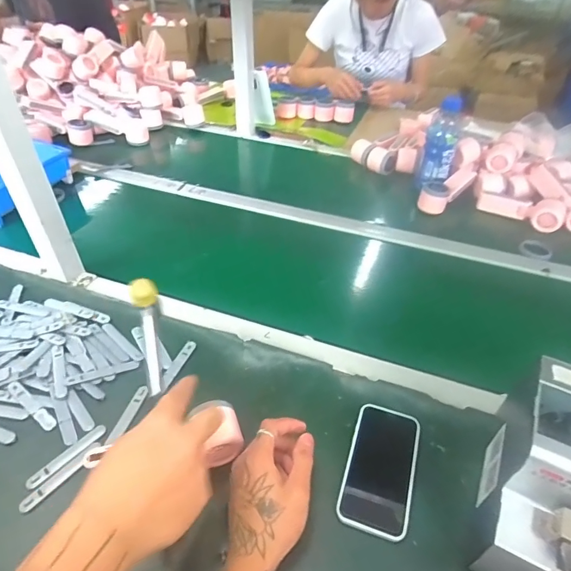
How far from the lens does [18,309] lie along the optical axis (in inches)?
25.85

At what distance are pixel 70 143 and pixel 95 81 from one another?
22.4 cm

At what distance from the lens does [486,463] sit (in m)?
0.47

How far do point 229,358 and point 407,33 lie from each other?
1300mm

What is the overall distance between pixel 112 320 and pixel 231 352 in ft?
0.66

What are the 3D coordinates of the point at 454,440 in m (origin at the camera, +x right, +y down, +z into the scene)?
(0.206, 0.189, 0.514)

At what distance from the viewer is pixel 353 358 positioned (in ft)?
1.98

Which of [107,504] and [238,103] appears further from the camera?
[238,103]

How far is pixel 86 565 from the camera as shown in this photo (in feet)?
0.91

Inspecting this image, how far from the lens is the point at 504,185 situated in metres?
0.93

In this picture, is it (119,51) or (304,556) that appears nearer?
(304,556)

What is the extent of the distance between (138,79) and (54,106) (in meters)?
0.26

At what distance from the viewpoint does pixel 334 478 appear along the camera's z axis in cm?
47.8

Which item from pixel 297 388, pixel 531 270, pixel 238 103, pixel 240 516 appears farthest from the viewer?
pixel 238 103

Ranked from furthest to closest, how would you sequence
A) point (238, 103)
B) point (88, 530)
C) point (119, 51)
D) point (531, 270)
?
point (119, 51) → point (238, 103) → point (531, 270) → point (88, 530)

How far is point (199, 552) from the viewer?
44.7 cm

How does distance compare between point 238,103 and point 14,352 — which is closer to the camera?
point 14,352

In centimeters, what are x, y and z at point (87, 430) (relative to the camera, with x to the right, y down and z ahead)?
(-24.2, 17.7, 51.5)

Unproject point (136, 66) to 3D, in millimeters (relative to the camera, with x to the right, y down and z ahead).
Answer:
(-454, -669, 1285)

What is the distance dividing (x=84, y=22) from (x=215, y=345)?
1.68m

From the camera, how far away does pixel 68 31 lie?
1186 millimetres

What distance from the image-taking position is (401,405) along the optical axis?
0.53 meters

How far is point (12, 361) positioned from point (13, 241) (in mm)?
378
